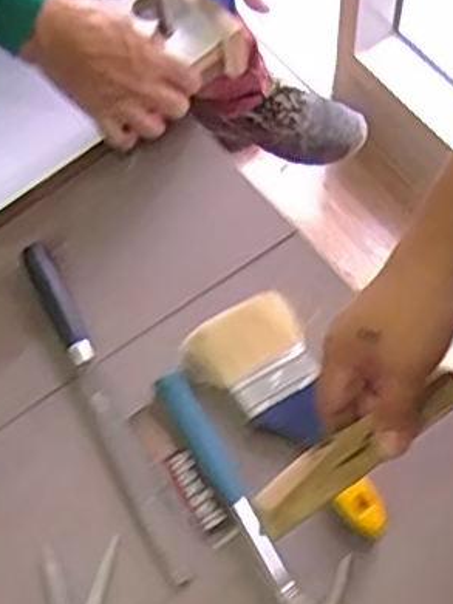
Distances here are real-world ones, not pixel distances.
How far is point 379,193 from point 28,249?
89.3cm

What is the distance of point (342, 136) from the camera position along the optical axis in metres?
1.415

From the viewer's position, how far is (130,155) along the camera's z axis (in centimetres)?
86.6

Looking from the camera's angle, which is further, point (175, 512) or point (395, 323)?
point (175, 512)

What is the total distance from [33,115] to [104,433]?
1.019 ft

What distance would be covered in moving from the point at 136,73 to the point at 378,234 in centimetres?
80.2

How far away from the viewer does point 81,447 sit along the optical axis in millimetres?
725

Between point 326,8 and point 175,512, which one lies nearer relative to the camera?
point 175,512

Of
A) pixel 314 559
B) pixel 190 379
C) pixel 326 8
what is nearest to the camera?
pixel 314 559

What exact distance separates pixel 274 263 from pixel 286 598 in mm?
305

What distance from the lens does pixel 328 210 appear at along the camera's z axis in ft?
5.045

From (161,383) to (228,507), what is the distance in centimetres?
12.1

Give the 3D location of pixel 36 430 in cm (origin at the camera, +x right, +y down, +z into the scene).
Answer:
(-15.9, 10.8, 74.0)

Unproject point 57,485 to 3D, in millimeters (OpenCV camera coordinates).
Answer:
(-137, 150, 713)

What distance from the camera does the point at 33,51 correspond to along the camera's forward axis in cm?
79.0

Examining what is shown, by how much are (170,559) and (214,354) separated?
0.561ft

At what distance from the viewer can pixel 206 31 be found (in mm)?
878

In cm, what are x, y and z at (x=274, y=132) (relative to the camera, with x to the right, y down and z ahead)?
(7.6, -26.4, 138.4)

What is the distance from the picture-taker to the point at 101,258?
813 millimetres

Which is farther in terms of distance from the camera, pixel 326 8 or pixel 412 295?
pixel 326 8

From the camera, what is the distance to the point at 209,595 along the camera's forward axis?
2.159 feet

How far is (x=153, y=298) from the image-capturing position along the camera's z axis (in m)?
0.792

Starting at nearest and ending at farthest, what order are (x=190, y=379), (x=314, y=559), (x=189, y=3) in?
(x=314, y=559), (x=190, y=379), (x=189, y=3)
